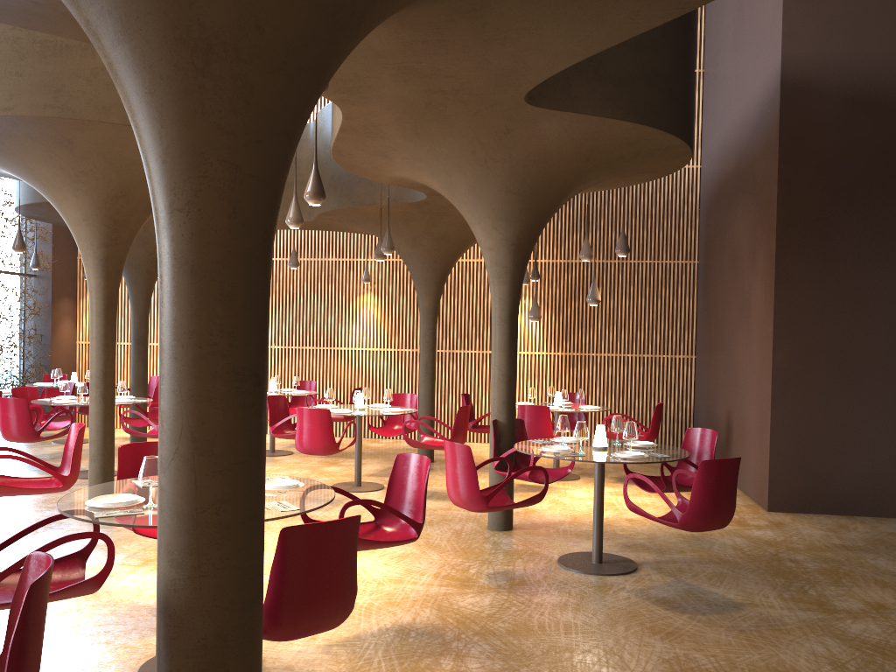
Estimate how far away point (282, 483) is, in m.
5.237
